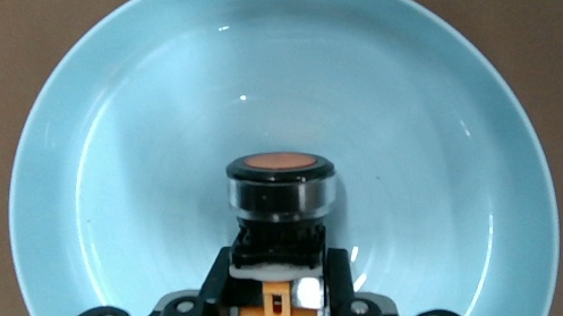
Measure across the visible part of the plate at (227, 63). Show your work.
Physical size ≈ 17.3 cm
Edge pixels: (21, 141), (547, 169)
Apparent size = sqrt((547 - 21)^2 + (169 - 141)^2) = 527 px
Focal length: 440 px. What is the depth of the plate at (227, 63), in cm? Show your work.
Distance = focal length * physical size / apparent size = 440 * 17.3 / 527 = 14.4 cm
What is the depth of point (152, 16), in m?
0.144
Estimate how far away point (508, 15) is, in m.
0.148
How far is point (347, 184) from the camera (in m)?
0.156
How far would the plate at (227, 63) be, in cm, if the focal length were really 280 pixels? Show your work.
Distance = focal length * physical size / apparent size = 280 * 17.3 / 527 = 9.2 cm
